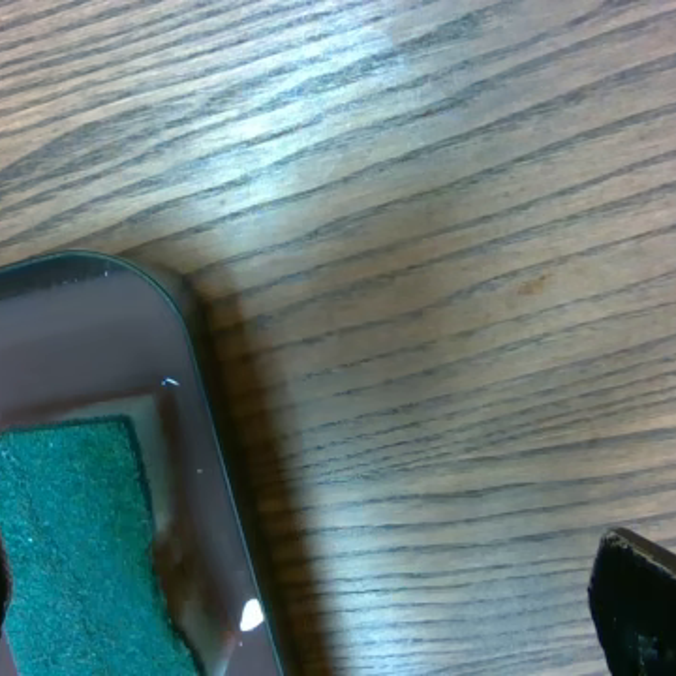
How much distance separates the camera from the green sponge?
About 15.9 centimeters
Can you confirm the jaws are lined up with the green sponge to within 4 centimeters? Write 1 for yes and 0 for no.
0
